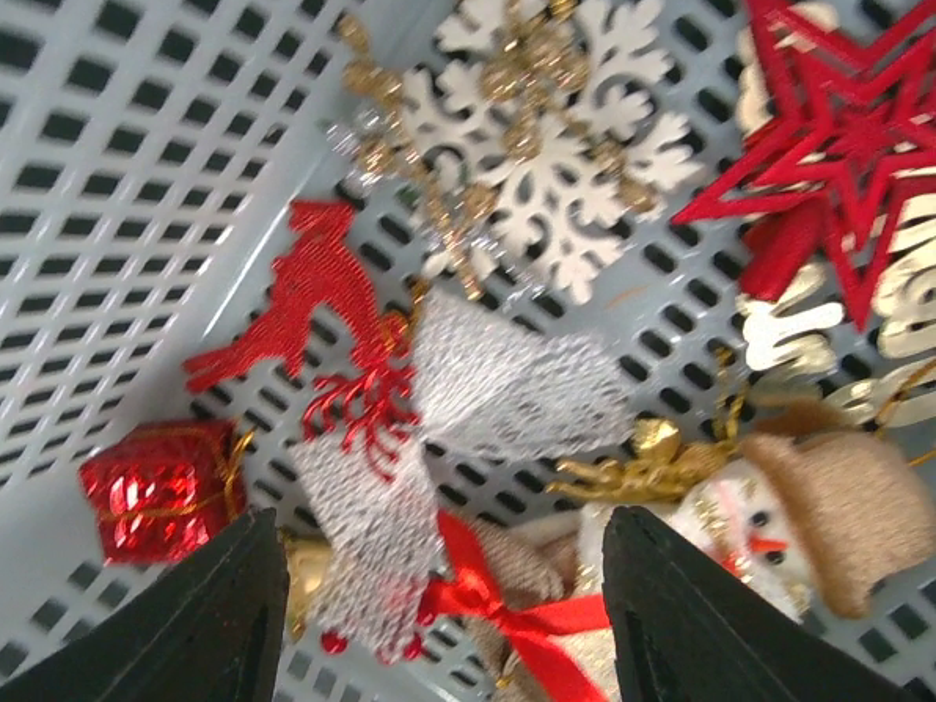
Straight-line range from the fingertips to the red present at (167, 489): 0.103 m.
My fingers reach the red glitter reindeer at (319, 274) once I move 0.034 m left, 0.010 m up and 0.089 m forward.
Compared with the fingertips, the red ribbon at (473, 595) sits off to the side by 0.010 m right.
To aim the arm at the white perforated plastic basket at (131, 96), jog it 0.057 m left and 0.061 m up.
